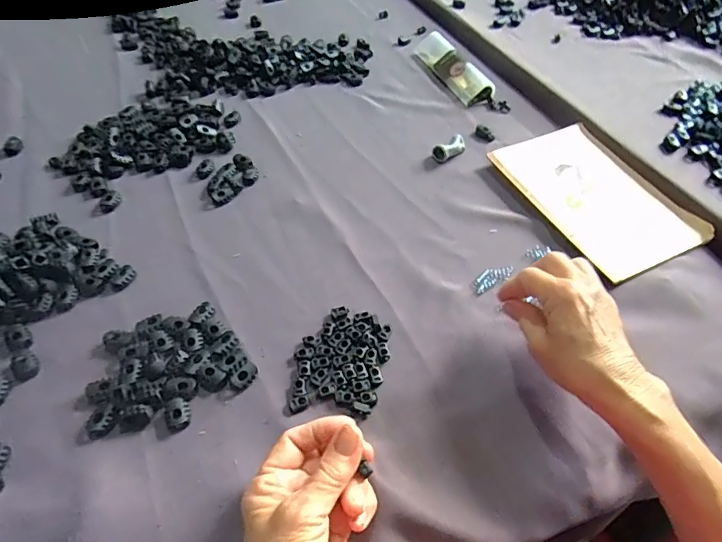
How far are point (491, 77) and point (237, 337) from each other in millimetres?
493

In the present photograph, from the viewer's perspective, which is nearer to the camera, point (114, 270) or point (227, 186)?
point (114, 270)

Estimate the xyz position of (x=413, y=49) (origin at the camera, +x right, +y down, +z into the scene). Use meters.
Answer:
(0.083, -0.338, 0.710)

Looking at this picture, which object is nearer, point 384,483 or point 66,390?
point 384,483

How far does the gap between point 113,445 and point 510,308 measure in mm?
306

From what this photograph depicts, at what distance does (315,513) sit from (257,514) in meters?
0.04

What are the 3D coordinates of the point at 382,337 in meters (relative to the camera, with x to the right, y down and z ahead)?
(0.019, 0.056, 0.391)

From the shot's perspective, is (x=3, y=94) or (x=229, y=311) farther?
(x=3, y=94)

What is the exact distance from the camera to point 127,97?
0.64 m

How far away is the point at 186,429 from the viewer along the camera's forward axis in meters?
0.35

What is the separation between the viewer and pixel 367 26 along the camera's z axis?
2.510ft

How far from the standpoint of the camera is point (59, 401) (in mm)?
375

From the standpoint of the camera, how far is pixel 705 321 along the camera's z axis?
1.276 ft

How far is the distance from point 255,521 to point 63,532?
0.429 ft

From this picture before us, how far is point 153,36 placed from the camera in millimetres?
730

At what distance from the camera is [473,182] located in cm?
52.3

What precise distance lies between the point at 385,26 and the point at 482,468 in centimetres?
70.2

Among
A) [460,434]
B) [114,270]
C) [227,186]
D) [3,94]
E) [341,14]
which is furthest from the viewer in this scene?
[341,14]

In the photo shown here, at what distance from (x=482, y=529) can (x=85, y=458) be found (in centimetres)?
27.3

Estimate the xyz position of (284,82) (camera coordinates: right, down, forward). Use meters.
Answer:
(-0.101, -0.257, 0.650)

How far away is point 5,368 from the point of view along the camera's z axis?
389 millimetres

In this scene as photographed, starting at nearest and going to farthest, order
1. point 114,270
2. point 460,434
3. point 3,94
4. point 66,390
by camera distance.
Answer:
1. point 460,434
2. point 66,390
3. point 114,270
4. point 3,94

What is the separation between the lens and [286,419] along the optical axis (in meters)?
0.36
